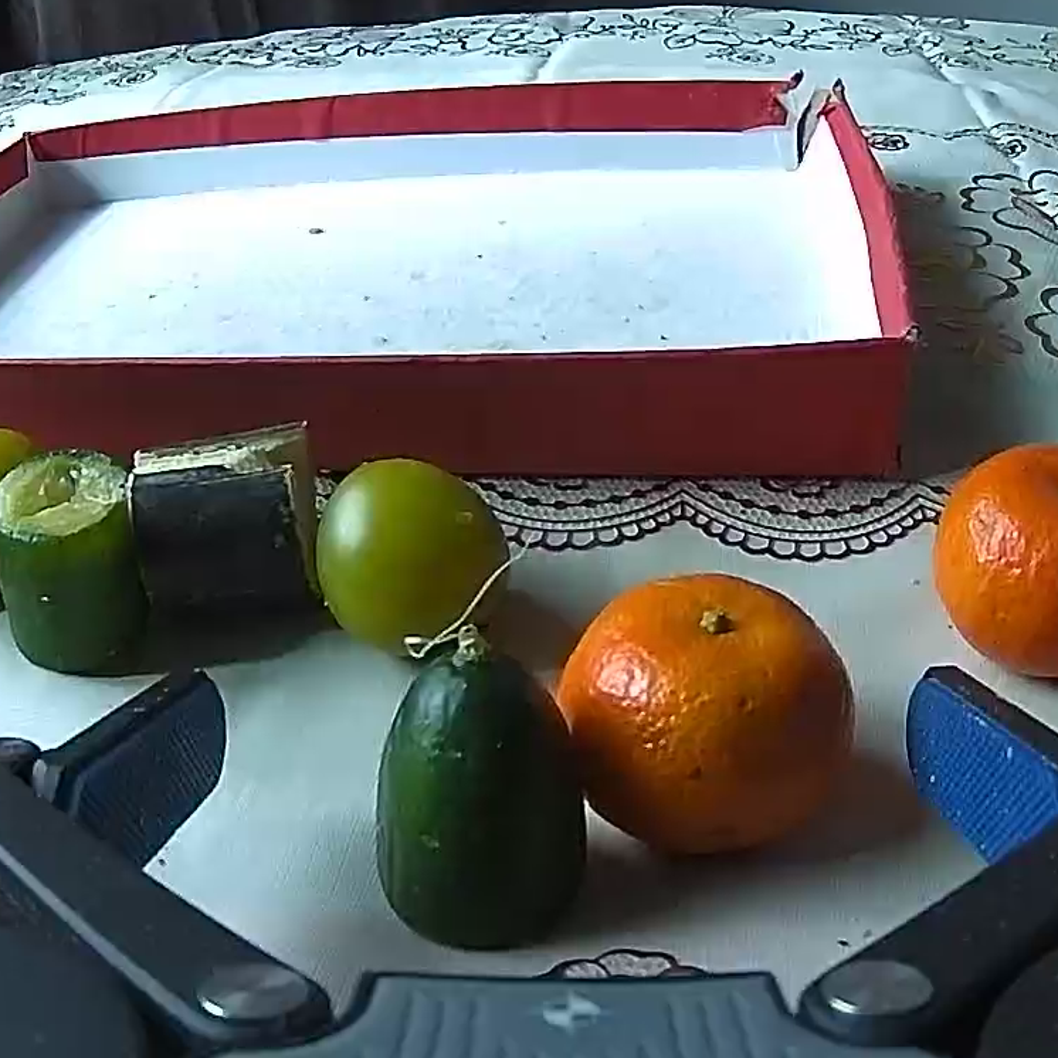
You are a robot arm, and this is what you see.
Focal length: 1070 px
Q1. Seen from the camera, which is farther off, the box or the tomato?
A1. box

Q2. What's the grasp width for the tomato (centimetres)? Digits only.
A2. 3.2

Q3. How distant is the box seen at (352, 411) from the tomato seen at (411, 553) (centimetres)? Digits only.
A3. 5.3

